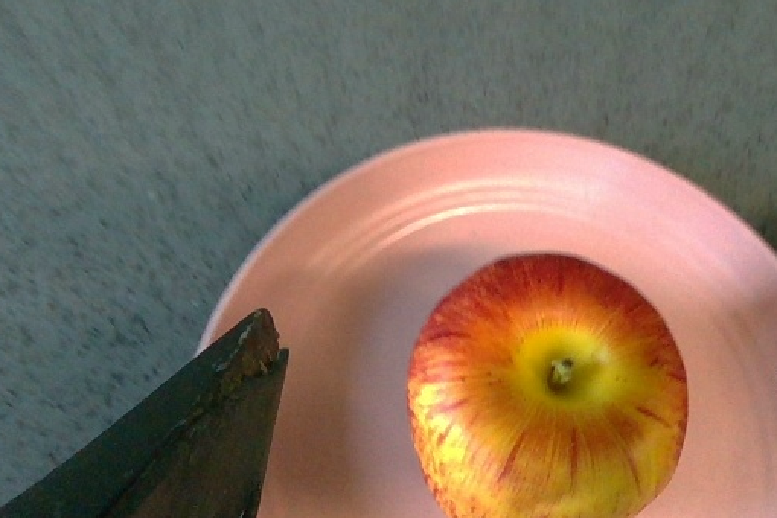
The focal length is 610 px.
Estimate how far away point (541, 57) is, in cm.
29.9
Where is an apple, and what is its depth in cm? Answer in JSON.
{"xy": [547, 398], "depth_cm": 13.4}
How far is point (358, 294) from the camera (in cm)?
20.9
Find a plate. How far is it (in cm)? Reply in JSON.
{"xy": [439, 212], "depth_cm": 22.6}
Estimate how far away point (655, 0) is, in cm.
33.2
